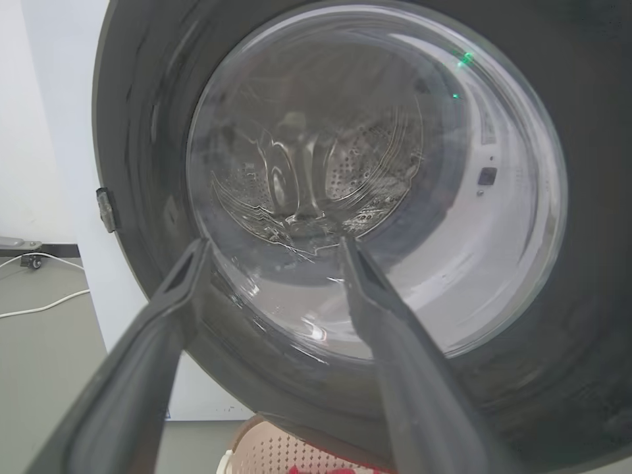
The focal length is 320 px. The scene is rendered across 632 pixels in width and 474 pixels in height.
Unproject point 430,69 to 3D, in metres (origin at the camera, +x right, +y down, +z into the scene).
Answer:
(0.120, -0.178, 0.349)

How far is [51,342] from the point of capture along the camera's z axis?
0.700 metres

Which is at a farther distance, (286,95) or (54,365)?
(54,365)

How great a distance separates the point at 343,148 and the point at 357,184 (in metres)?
0.052

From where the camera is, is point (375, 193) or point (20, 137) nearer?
point (375, 193)

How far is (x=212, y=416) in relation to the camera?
0.550 metres

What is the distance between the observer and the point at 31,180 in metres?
0.856

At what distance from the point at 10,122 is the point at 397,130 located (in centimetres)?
102.6

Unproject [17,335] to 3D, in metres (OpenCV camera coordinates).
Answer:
(-0.724, 0.242, 0.701)

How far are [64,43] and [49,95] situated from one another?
0.055m

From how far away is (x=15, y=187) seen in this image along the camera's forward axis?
0.857m

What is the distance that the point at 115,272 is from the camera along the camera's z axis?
1.290 feet

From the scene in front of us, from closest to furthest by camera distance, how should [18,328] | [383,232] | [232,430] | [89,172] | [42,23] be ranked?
1. [42,23]
2. [89,172]
3. [383,232]
4. [232,430]
5. [18,328]

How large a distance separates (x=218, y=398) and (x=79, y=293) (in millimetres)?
611

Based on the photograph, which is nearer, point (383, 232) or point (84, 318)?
point (383, 232)

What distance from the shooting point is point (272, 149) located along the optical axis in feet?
1.291

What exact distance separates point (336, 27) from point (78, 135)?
28.3 cm

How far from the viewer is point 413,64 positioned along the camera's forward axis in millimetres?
346

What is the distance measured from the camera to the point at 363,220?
0.461m

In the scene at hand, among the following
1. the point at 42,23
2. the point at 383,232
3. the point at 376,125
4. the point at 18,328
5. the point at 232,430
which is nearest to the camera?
the point at 42,23

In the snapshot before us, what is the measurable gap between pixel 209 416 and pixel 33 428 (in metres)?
0.331

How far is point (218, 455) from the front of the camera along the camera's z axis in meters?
0.530

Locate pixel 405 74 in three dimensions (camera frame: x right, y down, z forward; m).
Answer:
(0.096, -0.175, 0.354)
